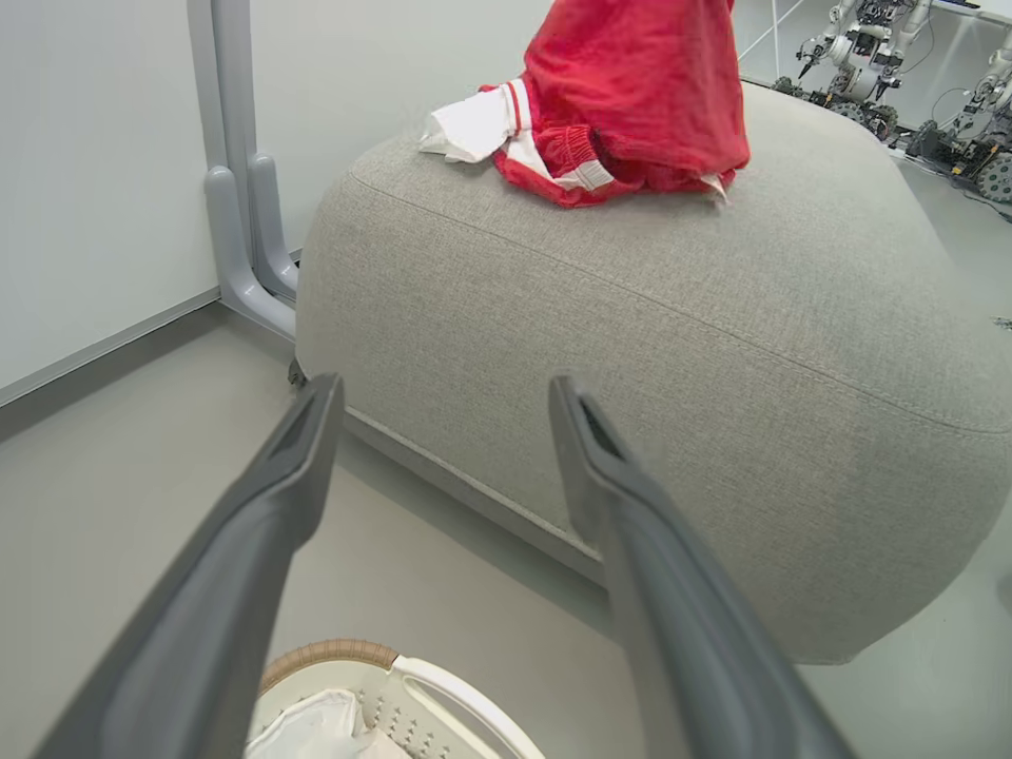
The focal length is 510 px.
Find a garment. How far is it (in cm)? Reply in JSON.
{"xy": [616, 119], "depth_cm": 35.0}
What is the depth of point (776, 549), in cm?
33.0
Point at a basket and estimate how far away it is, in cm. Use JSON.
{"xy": [391, 681], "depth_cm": 30.9}
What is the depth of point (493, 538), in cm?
54.5
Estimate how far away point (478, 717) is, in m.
0.276
